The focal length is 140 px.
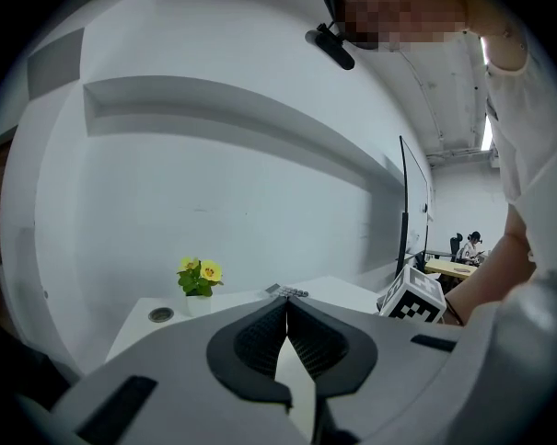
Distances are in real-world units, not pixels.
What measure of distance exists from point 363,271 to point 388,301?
1111mm

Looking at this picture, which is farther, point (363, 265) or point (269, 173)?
point (363, 265)

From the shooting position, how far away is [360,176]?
0.948 m

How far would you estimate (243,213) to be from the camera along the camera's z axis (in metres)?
0.568

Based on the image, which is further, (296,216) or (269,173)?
(296,216)

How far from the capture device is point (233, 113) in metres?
0.513

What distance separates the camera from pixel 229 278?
547mm

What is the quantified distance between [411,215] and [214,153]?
131.4 centimetres

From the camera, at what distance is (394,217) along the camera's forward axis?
132.8cm

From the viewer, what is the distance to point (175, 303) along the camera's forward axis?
12.51 inches

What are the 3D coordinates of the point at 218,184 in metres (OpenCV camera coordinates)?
(-0.236, -0.151, 0.517)

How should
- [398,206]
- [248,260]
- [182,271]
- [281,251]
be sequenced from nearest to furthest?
[182,271] < [248,260] < [281,251] < [398,206]

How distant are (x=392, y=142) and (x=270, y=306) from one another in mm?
1662

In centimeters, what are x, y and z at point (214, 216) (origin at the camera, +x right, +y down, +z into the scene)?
(-24.8, -2.4, 51.7)

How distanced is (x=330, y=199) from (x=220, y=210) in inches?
23.86

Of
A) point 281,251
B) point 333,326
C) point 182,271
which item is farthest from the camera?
point 281,251

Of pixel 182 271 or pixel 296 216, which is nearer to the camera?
pixel 182 271

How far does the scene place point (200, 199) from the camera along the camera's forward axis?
0.489 m

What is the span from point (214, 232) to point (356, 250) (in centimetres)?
97.3

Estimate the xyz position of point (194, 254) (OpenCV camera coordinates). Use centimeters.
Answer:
(-32.3, 12.0, 48.4)

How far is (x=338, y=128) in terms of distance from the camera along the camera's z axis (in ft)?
1.955

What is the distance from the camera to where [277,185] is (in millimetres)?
633

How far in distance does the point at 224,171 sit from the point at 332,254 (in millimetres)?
759
